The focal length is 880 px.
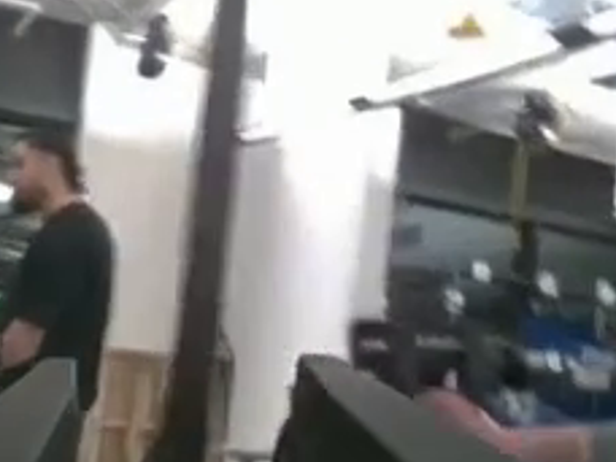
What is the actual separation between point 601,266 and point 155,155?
114.26 inches

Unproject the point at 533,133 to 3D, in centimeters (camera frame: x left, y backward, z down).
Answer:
(-138.6, -600.1, -61.9)

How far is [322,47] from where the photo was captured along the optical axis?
15.182 ft

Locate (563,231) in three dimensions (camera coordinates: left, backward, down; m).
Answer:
(-1.557, -5.979, 0.001)

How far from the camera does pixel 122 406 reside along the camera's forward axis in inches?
202.39

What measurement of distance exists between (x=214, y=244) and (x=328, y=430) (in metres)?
0.799

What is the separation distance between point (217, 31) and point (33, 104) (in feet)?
14.231

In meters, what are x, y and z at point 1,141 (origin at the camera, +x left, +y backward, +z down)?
(1.768, -4.849, -0.521)

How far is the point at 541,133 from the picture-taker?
6.000 meters

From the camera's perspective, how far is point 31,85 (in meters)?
4.950

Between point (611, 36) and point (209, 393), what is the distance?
2747mm

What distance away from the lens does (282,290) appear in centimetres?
507.6

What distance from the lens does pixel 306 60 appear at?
15.263 ft

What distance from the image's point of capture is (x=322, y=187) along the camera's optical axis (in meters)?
4.995

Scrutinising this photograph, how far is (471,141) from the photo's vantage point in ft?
19.421

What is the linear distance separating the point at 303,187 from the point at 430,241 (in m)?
1.064

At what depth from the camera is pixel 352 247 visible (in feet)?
16.076
